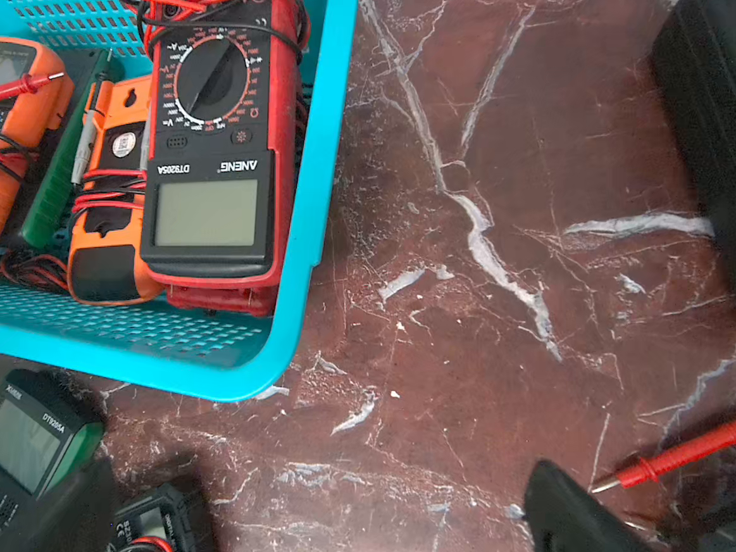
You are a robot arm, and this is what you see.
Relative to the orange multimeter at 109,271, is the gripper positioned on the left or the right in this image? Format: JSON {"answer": "right"}
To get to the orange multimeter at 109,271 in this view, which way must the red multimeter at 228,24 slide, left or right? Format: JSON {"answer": "left"}
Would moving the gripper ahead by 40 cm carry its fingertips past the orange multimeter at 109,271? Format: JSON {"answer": true}
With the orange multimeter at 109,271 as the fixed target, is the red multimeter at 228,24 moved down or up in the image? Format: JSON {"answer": "down"}
